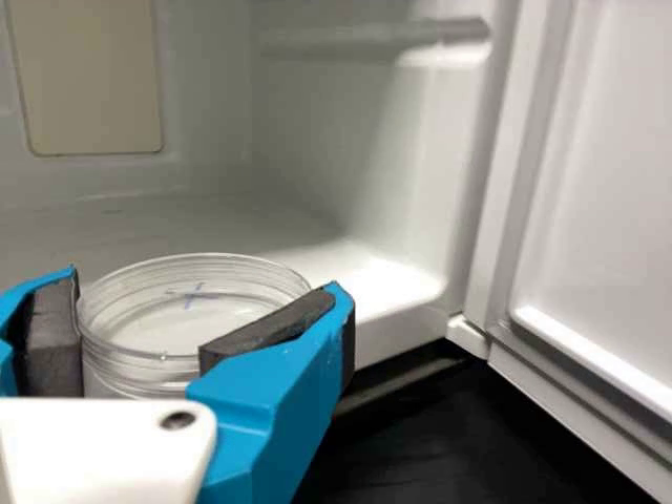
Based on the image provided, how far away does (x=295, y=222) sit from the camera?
0.397 m

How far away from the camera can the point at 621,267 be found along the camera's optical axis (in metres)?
0.191

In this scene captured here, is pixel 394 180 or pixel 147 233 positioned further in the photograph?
pixel 147 233

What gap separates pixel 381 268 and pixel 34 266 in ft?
0.713

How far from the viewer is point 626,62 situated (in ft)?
0.588

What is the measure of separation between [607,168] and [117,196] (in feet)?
1.264

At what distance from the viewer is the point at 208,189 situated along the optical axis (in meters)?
0.464

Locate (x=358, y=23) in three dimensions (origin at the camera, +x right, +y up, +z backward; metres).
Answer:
(0.018, 0.146, -0.307)

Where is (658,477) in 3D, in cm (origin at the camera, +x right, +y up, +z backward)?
(12.7, -8.9, -18.2)

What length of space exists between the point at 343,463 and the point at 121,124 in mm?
333

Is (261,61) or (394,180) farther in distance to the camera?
(261,61)

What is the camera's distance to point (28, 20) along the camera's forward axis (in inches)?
13.86

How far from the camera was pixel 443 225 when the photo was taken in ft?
0.882

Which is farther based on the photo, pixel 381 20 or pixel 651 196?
pixel 381 20

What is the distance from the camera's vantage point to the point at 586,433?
0.695ft

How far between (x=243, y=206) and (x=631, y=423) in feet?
1.099

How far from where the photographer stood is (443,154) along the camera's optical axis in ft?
0.850

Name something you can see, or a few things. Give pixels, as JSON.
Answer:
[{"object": "dish", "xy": [190, 305]}]
